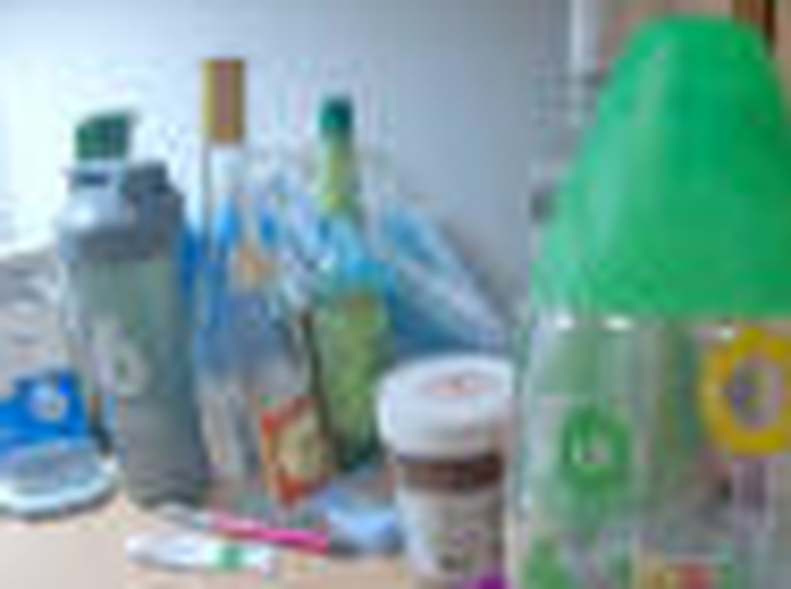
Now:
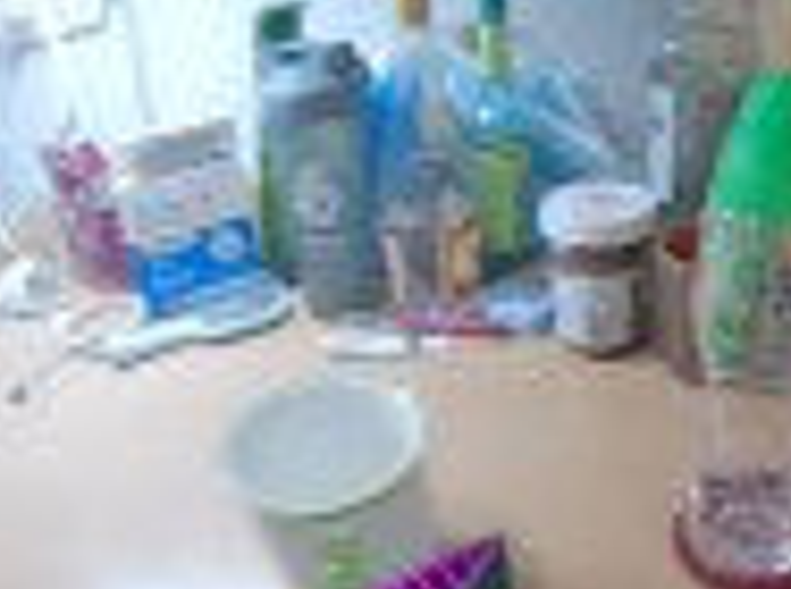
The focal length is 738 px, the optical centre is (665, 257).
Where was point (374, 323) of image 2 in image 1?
[192, 521]
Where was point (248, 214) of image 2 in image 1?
[69, 367]
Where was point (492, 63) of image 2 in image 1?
[335, 193]
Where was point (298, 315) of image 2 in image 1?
[118, 497]
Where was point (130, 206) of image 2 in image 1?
out of view
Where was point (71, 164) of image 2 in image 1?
out of view
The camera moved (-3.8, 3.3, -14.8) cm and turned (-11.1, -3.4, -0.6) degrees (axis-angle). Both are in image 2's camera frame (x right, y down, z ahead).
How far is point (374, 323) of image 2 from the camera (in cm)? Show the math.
Same point in image 1: (192, 521)
Lens distortion: too large to triangulate
Depth by eye ~ 54.7 cm
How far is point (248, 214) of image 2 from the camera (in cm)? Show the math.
Same point in image 1: (69, 367)
Lens distortion: too large to triangulate
Depth by eye ~ 56.1 cm
